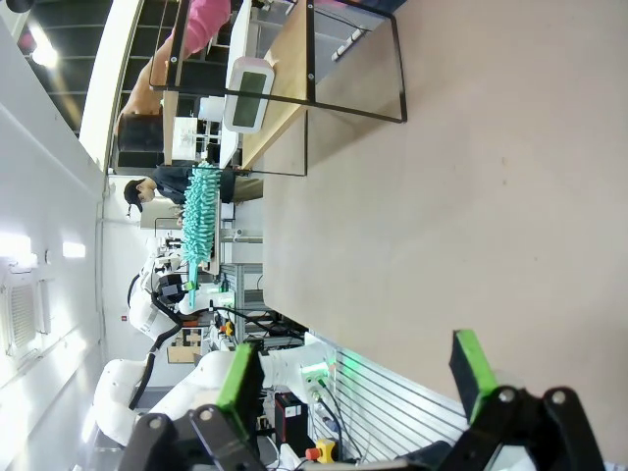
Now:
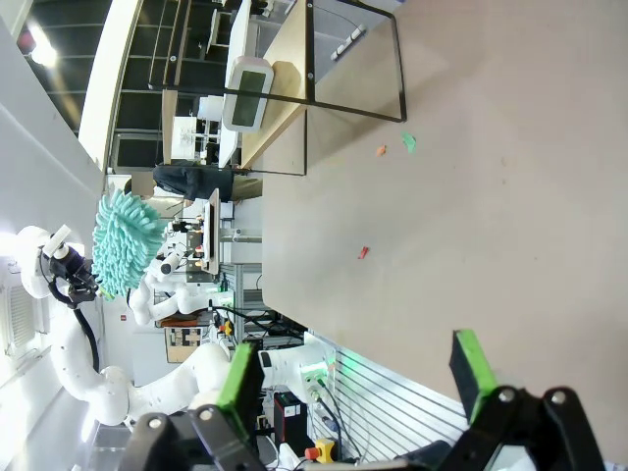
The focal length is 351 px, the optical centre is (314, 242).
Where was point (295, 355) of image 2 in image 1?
[296, 356]
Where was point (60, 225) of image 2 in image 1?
[61, 225]
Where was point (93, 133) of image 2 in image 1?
[94, 134]
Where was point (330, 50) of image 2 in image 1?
[330, 51]
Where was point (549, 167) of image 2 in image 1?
[549, 167]
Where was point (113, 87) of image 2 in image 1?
[114, 88]
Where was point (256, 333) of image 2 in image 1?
[257, 333]
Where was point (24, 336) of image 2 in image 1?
[24, 336]
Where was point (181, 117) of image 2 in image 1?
[181, 117]
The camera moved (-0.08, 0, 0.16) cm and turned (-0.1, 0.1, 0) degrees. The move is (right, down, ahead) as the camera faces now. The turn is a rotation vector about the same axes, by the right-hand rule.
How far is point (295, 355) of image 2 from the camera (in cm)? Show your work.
Same point in image 1: (296, 356)
Lens distortion: small
Corrected for the turn = (296, 356) rotated by (0.1, -0.1, 0) degrees = (295, 355)
Shift in x = 295 - 295 = 0 px, too small to triangulate
Estimated depth ≈ 103.6 cm
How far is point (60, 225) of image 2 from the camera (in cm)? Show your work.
Same point in image 1: (61, 225)
Lens distortion: too large to triangulate
Estimated depth ≈ 349.0 cm
